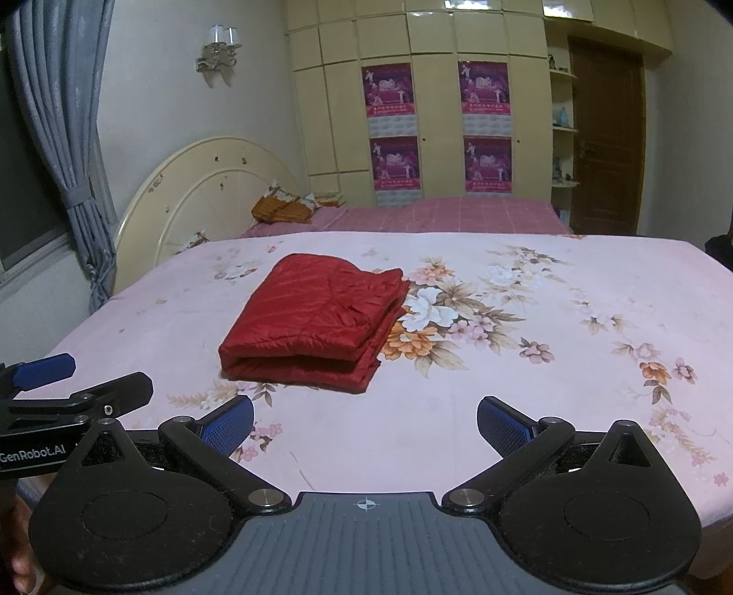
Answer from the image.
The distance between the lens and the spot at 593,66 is 202.9 cm.
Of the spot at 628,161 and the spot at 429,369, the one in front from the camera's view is the spot at 429,369.
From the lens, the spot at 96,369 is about 50.4 cm away.
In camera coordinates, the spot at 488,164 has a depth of 246.6 cm.
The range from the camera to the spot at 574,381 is 39.0 cm.
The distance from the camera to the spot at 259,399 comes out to 42.5 cm.
